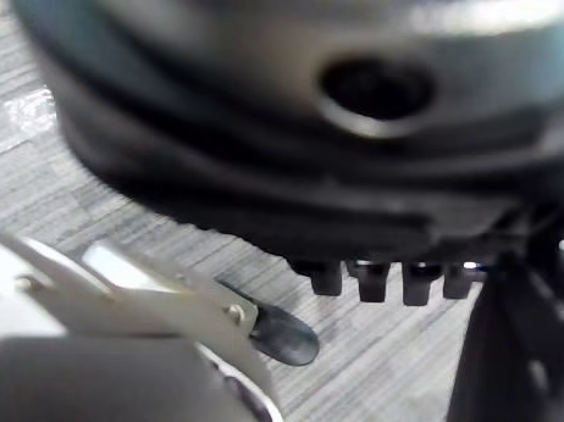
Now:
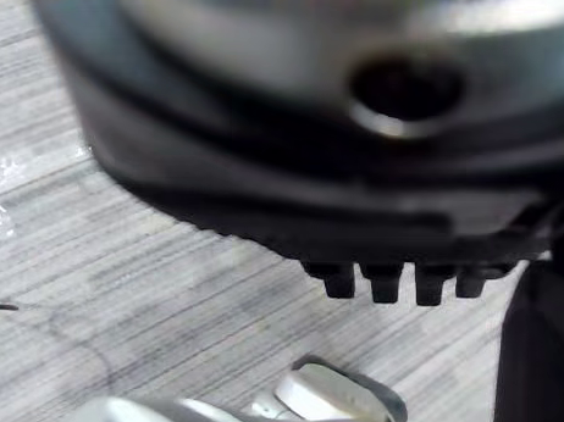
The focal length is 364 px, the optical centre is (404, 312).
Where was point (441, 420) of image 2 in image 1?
[384, 407]
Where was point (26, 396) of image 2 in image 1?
out of view
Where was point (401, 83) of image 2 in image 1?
on the gripper
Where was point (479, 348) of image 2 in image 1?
[417, 331]
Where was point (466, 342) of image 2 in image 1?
[404, 326]
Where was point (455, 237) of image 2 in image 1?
on the gripper
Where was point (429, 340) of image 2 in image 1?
[363, 329]
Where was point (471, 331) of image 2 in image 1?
[408, 314]
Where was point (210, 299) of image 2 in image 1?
hidden
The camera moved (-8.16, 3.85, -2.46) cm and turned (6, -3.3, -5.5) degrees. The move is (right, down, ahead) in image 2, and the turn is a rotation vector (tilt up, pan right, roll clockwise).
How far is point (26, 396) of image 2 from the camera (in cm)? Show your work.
Same point in image 1: out of view, so can't triangulate
Depth ~ 50.0 cm
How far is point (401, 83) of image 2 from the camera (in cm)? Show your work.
Same point in image 1: it moves with the camera, so can't triangulate
Depth ~ 4.1 cm
